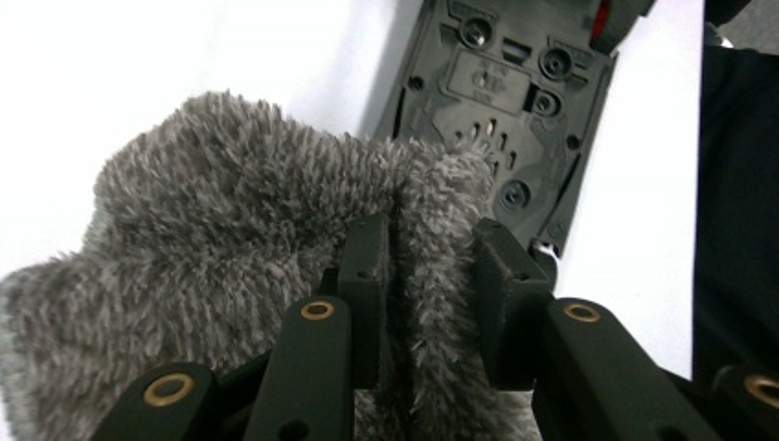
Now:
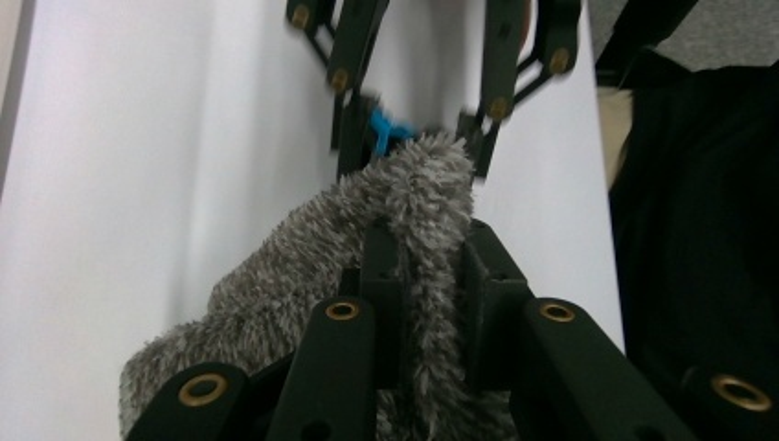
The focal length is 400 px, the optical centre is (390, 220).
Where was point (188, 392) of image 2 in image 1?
on the gripper
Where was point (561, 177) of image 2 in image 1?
[654, 35]
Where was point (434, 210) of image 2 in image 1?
moved
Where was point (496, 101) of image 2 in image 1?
moved
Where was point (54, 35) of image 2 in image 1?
out of view
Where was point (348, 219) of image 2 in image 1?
moved
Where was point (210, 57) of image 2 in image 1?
out of view
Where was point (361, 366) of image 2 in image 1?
on the gripper
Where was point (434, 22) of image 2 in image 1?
out of view
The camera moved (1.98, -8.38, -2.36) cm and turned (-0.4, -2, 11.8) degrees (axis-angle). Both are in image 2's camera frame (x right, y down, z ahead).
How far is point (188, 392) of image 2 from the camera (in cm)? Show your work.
Match in image 1: it moves with the camera, so can't triangulate
Depth ≈ 5.7 cm
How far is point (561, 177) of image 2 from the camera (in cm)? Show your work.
Match in image 1: (654, 35)
Lens distortion: small
Corrected for the turn = (654, 35) rotated by (0.4, 2, -11.8) degrees = (630, -26)
Shift in y = -26 - 177 = -203 px
Pixels from centre = -26 - 220 = -246 px
Depth = (focal length * move down - pixels from centre * move ahead) / shift = (400 * (-8.38) - (-246) * (-2.36)) / (-203) = (-3352 - 580.56) / (-203) = -3932.56 / (-203) = 19.4 cm
